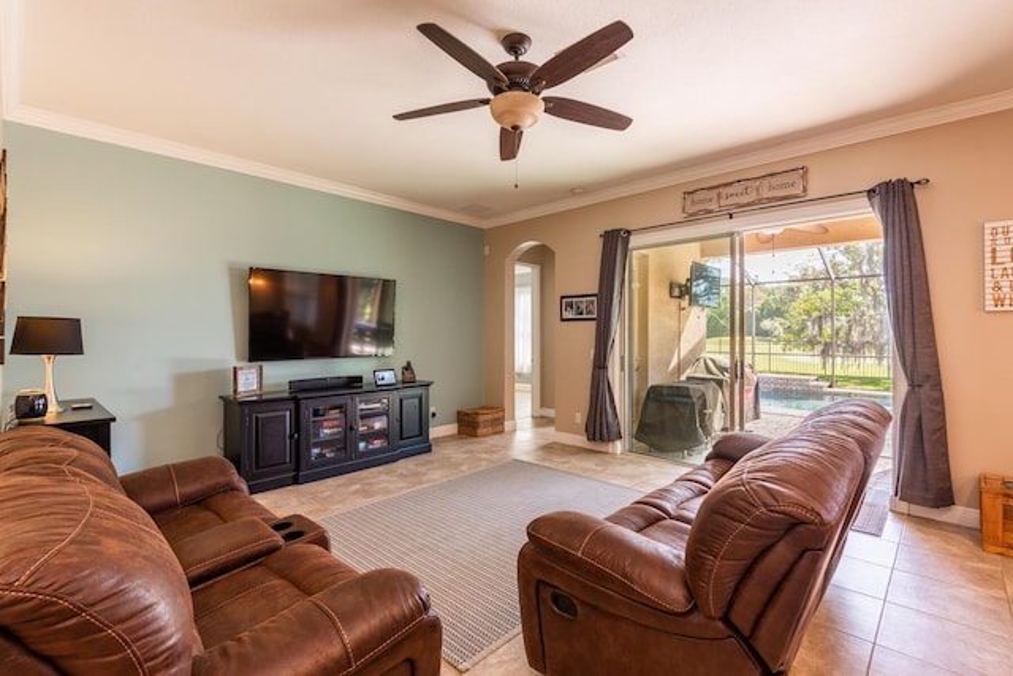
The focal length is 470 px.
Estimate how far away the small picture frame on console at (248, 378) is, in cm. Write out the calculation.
Edges: (247, 363), (247, 396)
Real size: about 29.6 cm
Apparent size = 396 - 363 = 33 px
Distance from the camera = focal length * real size / apparent size = 470 * 29.6 / 33 = 421.6 cm
